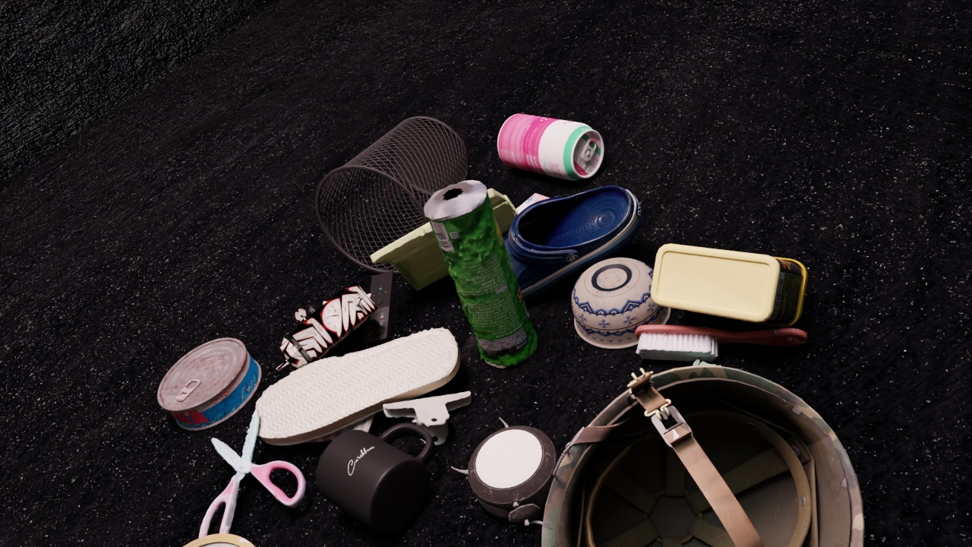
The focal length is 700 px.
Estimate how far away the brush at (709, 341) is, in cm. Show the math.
Edge pixels: (635, 335), (806, 340)
True size parallel to the image plane ≈ 17.9 cm
Size in pixels = √((806 − 635)² + (340 − 335)²) = 171 px
Distance = focal length × true size ÷ size in pixels = 700 × 17.9 ÷ 171 = 73.3 cm
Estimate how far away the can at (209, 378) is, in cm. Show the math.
Edge pixels: (162, 407), (245, 345)
True size parallel to the image plane ≈ 14.3 cm
Size in pixels = √((245 − 162)² + (407 − 345)²) = 104 px
Distance = focal length × true size ÷ size in pixels = 700 × 14.3 ÷ 104 = 96.2 cm
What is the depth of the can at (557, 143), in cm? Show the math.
Edge pixels: (497, 139), (603, 156)
True size parallel to the image plane ≈ 17.1 cm
Size in pixels = √((603 − 497)² + (156 − 139)²) = 107 px
Distance = focal length × true size ÷ size in pixels = 700 × 17.1 ÷ 107 = 111.9 cm
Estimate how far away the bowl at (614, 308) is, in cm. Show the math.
Edge pixels: (572, 308), (670, 308)
True size parallel to the image plane ≈ 11.5 cm
Size in pixels = 670 − 572 = 98 px
Distance = focal length × true size ÷ size in pixels = 700 × 11.5 ÷ 98 = 82.1 cm
